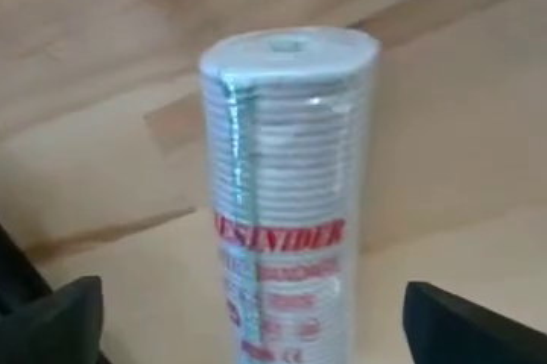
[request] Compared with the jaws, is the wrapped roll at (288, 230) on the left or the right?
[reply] right
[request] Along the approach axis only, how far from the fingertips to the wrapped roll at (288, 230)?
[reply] 1.4 inches
